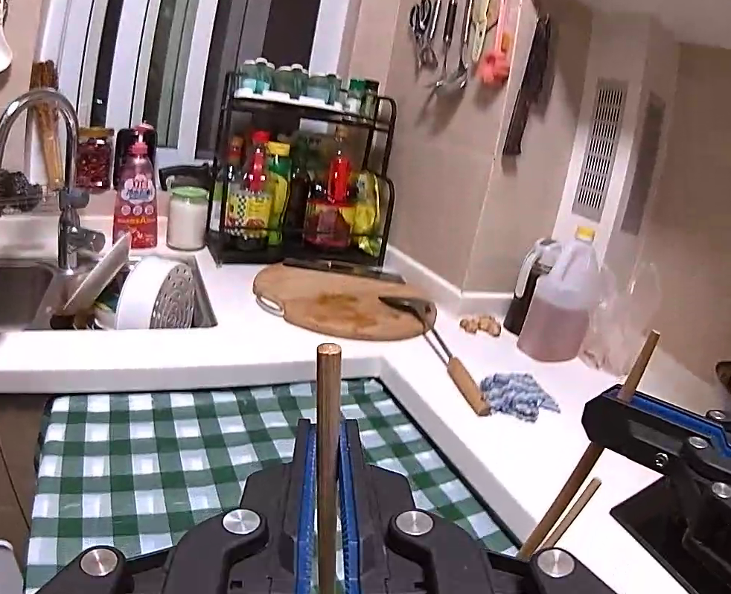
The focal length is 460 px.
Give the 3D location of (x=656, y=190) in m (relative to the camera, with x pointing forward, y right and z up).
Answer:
(0.820, 0.625, 0.233)

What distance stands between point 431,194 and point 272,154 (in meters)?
0.36

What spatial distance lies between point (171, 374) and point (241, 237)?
454mm

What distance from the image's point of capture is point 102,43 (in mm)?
880

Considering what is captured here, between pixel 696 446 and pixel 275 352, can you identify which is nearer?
pixel 696 446

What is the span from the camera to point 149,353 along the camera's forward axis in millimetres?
569

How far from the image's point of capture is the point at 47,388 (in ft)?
1.57

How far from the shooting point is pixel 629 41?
2.305 ft

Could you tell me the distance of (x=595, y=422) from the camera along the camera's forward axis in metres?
0.14

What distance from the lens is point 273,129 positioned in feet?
3.32

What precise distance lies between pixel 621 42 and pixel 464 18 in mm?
332

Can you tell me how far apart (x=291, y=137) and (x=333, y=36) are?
33.8cm

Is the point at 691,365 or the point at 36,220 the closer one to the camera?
the point at 691,365

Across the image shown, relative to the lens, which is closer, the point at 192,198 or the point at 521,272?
the point at 521,272

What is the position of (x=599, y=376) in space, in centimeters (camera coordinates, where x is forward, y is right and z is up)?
(77.9, 44.6, -14.4)

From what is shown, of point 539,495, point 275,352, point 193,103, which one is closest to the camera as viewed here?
point 539,495

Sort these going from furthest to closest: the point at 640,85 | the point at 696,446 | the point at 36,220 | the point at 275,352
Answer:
the point at 36,220 > the point at 640,85 > the point at 275,352 > the point at 696,446

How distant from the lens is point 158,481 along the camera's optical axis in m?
0.42

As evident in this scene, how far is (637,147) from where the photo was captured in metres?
0.75

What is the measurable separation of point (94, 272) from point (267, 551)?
749 millimetres

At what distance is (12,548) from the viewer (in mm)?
501

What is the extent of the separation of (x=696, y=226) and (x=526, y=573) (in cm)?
96.2

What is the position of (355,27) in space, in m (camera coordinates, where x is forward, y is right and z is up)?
(1.050, -0.014, 0.705)
